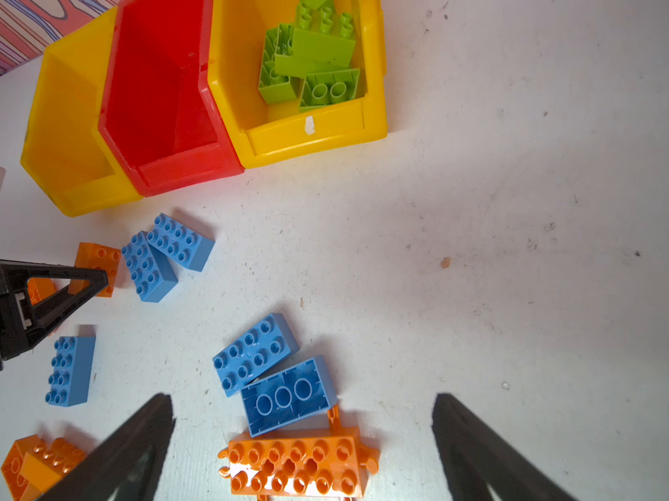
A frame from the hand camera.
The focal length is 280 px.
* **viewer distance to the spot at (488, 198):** 21.4 centimeters
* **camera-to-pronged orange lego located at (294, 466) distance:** 18.7 centimeters
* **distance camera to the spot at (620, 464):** 16.8 centimeters
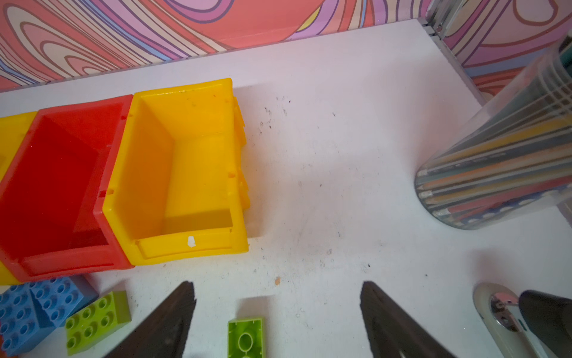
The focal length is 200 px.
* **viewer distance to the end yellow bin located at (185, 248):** 20.5 centimeters
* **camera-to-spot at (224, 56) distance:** 38.9 centimeters
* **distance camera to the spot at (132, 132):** 22.2 centimeters
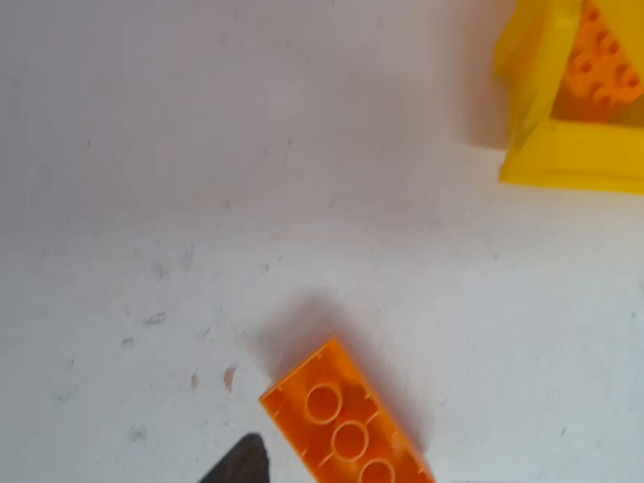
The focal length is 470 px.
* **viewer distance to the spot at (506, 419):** 19.7 centimeters
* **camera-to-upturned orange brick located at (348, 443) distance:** 18.5 centimeters
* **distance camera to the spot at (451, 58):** 20.4 centimeters
